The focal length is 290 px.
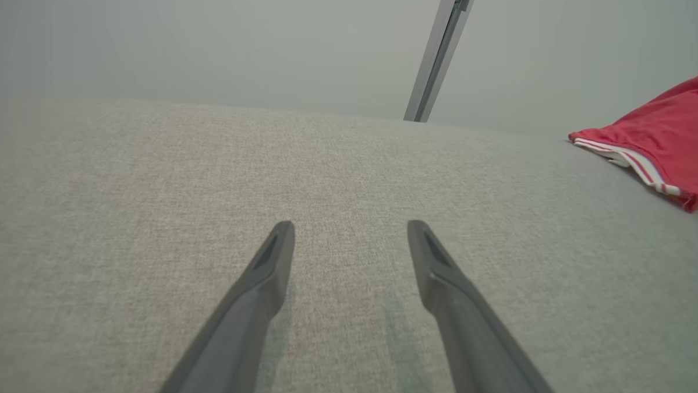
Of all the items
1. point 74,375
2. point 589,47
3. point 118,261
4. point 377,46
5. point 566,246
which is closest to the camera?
point 74,375

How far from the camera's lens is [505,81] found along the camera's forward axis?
636 mm

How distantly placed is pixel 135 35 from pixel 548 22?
2.487 ft

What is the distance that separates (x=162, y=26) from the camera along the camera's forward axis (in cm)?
45.2

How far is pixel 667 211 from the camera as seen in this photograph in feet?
0.830

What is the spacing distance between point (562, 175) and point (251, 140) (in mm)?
286

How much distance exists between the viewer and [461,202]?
0.638 ft

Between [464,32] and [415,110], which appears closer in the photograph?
[464,32]

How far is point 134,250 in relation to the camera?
0.412 feet

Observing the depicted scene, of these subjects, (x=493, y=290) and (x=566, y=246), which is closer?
(x=493, y=290)

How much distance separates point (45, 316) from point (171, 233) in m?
0.053

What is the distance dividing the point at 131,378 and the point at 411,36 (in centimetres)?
60.1

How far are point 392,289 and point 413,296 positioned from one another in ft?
0.034

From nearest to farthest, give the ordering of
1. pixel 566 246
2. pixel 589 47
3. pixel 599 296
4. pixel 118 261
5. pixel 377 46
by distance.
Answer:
pixel 118 261
pixel 599 296
pixel 566 246
pixel 377 46
pixel 589 47

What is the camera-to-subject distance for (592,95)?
2.278 feet

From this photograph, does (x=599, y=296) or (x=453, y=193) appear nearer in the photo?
(x=599, y=296)

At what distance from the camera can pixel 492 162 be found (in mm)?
260

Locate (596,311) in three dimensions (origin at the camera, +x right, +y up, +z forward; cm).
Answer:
(12.9, -6.0, 13.7)

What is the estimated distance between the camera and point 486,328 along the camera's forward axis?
61 millimetres

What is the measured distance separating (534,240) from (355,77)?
1.570 feet

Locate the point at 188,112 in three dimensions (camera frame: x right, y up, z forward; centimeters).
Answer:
(-13.8, 7.2, 25.0)

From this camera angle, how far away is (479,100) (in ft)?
2.151

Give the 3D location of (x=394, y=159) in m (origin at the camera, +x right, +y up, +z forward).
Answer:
(0.037, 0.030, 0.232)
